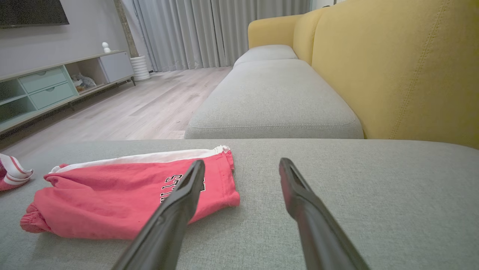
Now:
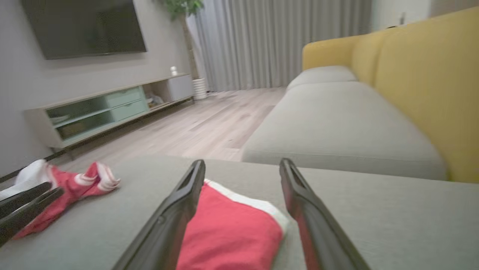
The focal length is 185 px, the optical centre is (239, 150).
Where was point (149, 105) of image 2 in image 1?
[79, 89]
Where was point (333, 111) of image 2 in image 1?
[272, 85]
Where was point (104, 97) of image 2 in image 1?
[16, 81]
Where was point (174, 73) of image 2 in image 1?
[107, 50]
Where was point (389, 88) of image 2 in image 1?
[322, 64]
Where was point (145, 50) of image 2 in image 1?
[66, 22]
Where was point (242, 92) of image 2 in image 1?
[190, 71]
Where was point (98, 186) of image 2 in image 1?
[5, 181]
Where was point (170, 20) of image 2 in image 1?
out of view
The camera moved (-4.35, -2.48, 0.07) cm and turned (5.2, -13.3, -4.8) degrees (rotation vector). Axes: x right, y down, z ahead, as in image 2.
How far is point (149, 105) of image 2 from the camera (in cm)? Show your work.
Match in image 1: (79, 89)
Lens distortion: too large to triangulate
Depth ≈ 252.7 cm
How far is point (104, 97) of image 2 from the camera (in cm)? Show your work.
Match in image 1: (16, 81)
Lens distortion: too large to triangulate
Depth ≈ 187.7 cm
